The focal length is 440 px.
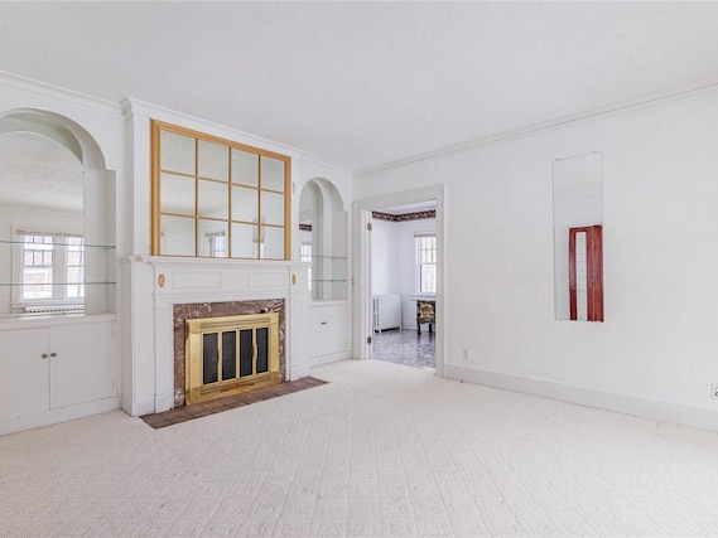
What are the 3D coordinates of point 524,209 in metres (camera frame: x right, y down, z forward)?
(1.60, -0.57, 4.21)

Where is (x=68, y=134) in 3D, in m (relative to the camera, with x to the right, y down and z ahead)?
(-2.46, -1.15, 3.83)

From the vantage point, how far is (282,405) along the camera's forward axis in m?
3.91

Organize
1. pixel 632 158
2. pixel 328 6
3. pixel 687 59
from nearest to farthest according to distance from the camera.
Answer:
1. pixel 328 6
2. pixel 687 59
3. pixel 632 158

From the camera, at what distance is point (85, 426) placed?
3.40m

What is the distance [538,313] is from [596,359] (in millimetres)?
628

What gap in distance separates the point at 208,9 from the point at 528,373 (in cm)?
385

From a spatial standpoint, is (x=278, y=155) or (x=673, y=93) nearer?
(x=673, y=93)

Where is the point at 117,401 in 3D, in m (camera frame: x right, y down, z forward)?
(-2.03, 1.12, 3.78)

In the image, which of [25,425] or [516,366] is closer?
[25,425]

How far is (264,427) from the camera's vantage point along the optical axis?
3.37 meters

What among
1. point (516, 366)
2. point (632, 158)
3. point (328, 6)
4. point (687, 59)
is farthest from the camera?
point (516, 366)

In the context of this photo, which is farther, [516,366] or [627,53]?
[516,366]

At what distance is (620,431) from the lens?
3.19 m

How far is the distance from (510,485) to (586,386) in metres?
1.74

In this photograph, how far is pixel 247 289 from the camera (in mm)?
4383

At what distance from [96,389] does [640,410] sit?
14.5ft

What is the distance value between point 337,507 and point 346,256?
3790 millimetres

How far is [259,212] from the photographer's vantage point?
4580 mm

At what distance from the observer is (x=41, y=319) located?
348 cm

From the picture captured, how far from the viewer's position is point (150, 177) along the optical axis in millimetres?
3806

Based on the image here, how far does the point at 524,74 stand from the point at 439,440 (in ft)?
8.77

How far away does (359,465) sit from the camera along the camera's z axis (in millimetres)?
2730
